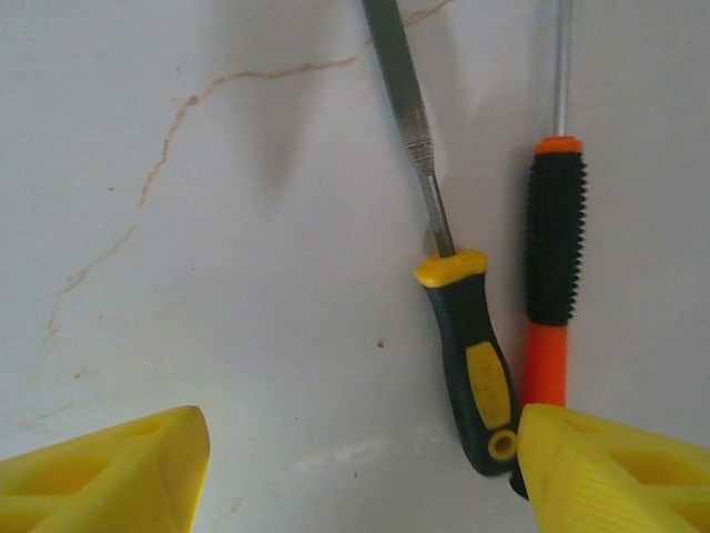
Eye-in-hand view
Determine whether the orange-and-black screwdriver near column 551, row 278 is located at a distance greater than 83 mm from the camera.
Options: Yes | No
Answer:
Yes
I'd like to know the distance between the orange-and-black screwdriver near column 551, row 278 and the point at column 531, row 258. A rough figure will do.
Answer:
7 mm
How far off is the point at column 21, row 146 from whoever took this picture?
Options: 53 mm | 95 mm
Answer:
95 mm
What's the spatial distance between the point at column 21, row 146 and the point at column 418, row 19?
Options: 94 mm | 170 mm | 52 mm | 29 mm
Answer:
94 mm
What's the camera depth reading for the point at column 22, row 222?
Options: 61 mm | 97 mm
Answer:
97 mm
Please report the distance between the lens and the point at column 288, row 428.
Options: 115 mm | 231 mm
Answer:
115 mm
